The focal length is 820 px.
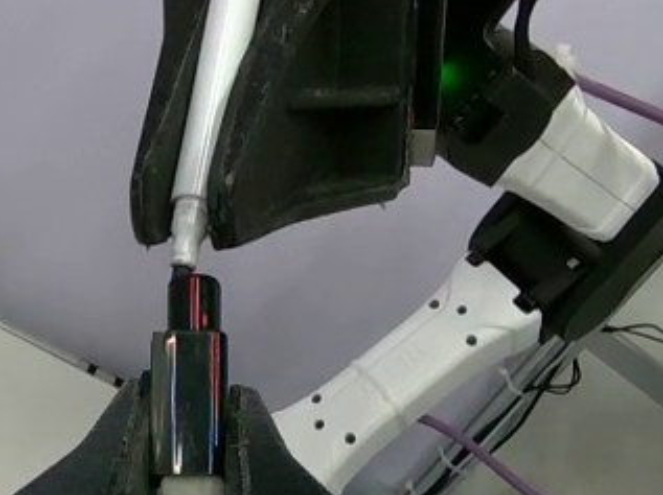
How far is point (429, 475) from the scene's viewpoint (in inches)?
34.18

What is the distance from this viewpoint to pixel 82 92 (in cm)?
72.3

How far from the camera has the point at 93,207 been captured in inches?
30.11

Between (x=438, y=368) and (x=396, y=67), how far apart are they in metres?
0.354

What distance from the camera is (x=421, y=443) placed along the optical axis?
0.877 meters

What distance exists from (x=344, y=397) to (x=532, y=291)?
137 millimetres

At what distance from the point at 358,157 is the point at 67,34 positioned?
0.580 m

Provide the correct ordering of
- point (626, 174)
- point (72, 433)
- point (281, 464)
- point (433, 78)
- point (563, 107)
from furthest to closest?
point (72, 433), point (626, 174), point (563, 107), point (433, 78), point (281, 464)

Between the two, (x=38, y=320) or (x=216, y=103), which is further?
(x=38, y=320)

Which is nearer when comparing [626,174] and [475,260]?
[626,174]

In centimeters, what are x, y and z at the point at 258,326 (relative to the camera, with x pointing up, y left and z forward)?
(-8.0, 7.4, 81.8)

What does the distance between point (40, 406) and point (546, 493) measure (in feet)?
1.915

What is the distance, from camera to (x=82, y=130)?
2.416ft

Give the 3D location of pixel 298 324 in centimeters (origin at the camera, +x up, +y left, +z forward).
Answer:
(-7.8, 3.5, 82.1)

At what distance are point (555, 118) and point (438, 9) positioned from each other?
0.205m

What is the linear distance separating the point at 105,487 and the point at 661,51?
763 mm

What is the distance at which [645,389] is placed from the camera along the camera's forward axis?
82.8 centimetres

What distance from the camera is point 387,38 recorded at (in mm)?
197

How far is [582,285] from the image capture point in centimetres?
53.0

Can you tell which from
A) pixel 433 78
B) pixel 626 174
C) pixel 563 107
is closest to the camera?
pixel 433 78

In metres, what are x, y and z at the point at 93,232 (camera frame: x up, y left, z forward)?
(0.014, 0.230, 0.774)

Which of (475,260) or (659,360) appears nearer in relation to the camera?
(475,260)

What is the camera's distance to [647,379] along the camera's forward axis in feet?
2.705
